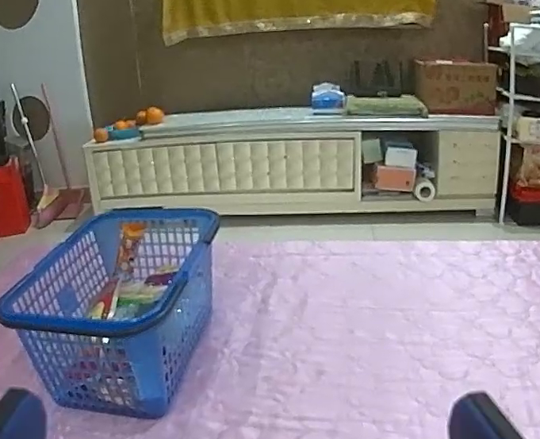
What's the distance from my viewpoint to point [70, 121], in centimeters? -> Around 216.6 centimeters.
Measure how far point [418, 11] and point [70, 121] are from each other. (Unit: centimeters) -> Around 165.5 centimeters, point to point.
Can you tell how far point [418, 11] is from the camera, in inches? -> Roughly 72.5 inches from the viewpoint.
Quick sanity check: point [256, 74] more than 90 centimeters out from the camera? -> yes
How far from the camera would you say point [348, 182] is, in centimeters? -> 187.6 centimeters or so.
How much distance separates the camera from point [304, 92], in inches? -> That's 82.1 inches.
